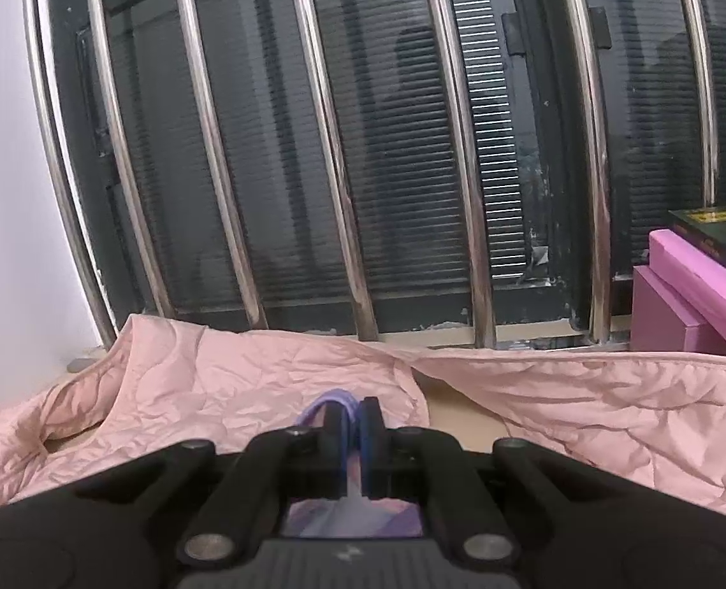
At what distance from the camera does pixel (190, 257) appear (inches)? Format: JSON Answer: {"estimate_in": 25.9}
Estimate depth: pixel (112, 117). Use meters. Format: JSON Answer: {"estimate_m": 0.497}
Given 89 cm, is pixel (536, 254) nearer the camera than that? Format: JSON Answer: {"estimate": true}
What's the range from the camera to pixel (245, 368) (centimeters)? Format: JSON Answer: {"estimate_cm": 52.9}
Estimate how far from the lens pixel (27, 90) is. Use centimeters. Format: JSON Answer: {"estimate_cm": 59.8}
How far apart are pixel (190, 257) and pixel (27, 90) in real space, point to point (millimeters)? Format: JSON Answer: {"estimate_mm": 433}
